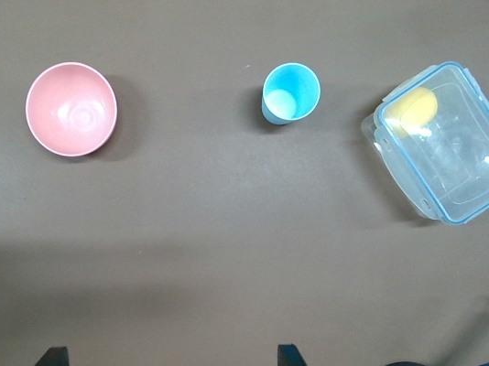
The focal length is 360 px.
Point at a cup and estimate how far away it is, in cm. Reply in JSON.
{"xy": [290, 98], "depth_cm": 54.8}
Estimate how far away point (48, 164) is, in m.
0.571
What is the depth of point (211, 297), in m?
0.578
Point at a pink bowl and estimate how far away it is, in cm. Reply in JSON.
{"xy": [70, 105], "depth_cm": 55.2}
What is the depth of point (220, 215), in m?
0.569
